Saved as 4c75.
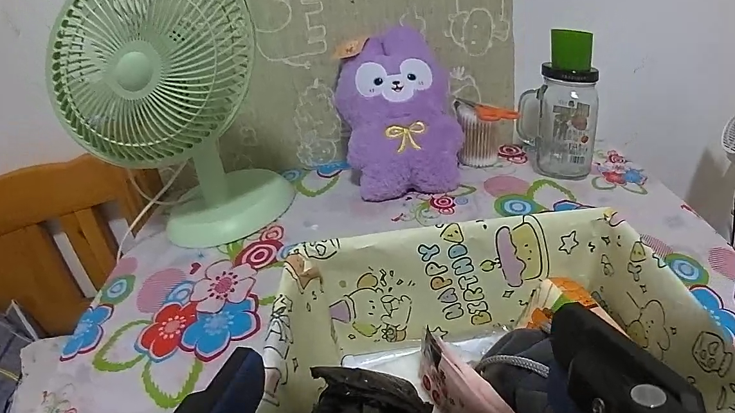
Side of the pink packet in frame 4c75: right.
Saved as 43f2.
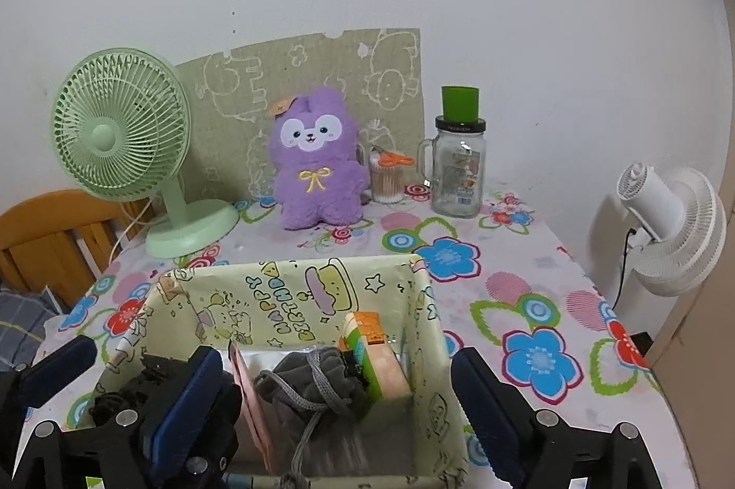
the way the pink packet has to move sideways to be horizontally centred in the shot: right.
